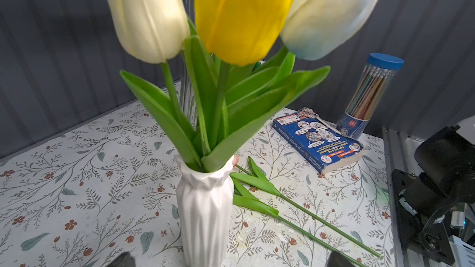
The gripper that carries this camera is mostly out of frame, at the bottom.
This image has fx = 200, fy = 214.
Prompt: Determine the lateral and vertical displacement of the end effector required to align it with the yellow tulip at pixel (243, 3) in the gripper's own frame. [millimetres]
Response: right 4 millimetres, up 98 millimetres

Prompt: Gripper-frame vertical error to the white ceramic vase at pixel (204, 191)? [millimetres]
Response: down 24 millimetres

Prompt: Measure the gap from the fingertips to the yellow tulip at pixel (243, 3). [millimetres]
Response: 99 millimetres

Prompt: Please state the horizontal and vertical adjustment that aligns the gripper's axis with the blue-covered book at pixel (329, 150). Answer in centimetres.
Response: right 24 centimetres, down 12 centimetres

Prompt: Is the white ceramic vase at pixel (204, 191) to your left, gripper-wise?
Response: yes

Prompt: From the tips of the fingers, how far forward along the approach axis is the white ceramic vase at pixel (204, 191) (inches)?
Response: 3 inches

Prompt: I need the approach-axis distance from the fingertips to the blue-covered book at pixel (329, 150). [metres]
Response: 0.35 metres

